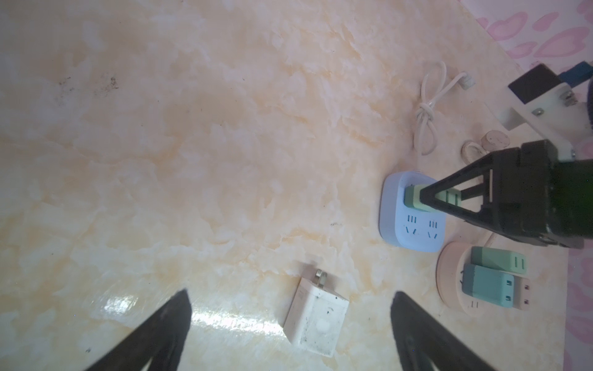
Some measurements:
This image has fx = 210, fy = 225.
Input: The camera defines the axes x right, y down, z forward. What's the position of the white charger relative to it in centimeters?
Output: [2.9, 12.7, 21.3]
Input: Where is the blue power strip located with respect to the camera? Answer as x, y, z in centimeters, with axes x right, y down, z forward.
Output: [16.6, 6.1, 27.4]
